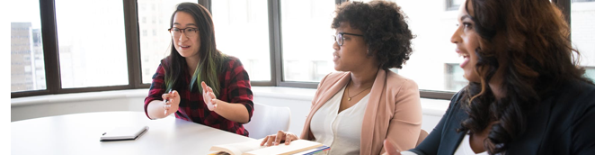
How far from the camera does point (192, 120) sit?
2.34 m

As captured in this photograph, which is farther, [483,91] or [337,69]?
[337,69]

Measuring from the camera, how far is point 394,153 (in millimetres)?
1274

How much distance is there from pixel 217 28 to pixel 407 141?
310 cm

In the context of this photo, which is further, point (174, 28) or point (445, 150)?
point (174, 28)

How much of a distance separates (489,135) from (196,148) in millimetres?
1057

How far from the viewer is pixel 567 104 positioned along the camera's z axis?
0.96 meters

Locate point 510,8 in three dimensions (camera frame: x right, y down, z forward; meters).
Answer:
(0.51, -0.16, 1.00)

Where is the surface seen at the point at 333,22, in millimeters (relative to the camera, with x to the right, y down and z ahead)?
(164, -255, 1922)

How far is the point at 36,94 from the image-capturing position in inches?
150

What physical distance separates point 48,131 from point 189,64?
30.7 inches

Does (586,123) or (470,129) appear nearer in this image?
(586,123)

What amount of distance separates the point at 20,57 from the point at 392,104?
3.53 metres

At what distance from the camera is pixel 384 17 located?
1.85 m

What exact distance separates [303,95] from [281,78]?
77 centimetres

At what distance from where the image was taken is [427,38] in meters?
3.00

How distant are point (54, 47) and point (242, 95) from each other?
8.60ft

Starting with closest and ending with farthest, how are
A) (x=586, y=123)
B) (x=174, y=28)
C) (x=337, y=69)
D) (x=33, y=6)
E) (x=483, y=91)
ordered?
1. (x=586, y=123)
2. (x=483, y=91)
3. (x=337, y=69)
4. (x=174, y=28)
5. (x=33, y=6)

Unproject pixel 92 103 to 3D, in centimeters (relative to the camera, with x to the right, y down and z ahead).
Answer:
(-190, 24, 385)

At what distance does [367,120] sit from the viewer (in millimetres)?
1667

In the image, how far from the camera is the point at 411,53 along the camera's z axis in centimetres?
194

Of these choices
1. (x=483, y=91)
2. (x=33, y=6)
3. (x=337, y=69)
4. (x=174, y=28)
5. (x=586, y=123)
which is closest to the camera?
(x=586, y=123)

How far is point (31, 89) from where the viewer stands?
381 cm
